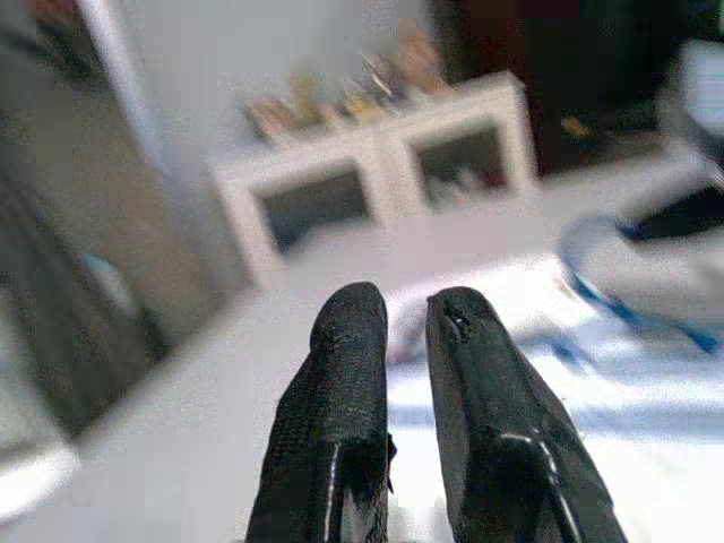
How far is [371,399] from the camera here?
0.063 m

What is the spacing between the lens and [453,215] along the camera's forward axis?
2.265 ft

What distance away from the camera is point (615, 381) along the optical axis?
246mm

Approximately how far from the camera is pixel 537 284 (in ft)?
1.204

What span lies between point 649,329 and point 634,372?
4.5 centimetres

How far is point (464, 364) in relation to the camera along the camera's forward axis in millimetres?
68

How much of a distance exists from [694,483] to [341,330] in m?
0.187

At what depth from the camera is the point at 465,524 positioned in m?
0.065

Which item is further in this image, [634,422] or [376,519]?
[634,422]

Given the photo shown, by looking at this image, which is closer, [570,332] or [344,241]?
[570,332]

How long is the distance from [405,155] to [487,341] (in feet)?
3.205

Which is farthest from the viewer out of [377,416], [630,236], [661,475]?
[630,236]

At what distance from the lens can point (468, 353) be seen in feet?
0.229

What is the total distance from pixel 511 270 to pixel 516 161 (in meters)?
0.786

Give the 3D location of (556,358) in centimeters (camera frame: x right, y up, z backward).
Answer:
(11.4, -5.4, -27.8)

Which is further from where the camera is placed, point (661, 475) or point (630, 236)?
point (630, 236)

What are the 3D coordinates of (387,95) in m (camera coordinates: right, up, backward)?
(0.047, 0.402, -1.064)

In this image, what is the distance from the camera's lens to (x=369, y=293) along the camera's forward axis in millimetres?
90

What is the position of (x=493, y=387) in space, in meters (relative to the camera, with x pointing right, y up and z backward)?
(0.017, -0.016, -0.063)

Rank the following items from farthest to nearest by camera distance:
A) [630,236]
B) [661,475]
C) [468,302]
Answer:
1. [630,236]
2. [661,475]
3. [468,302]

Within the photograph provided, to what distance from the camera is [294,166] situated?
0.937 meters

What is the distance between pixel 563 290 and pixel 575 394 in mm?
121

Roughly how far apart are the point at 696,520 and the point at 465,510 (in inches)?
6.26
